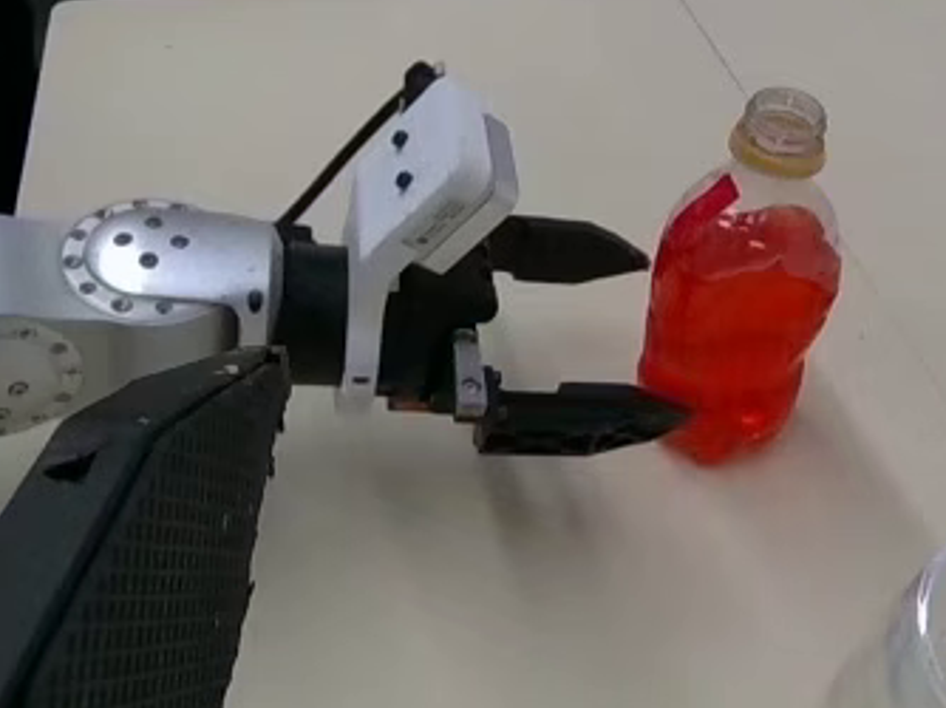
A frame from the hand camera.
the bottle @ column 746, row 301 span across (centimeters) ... 6
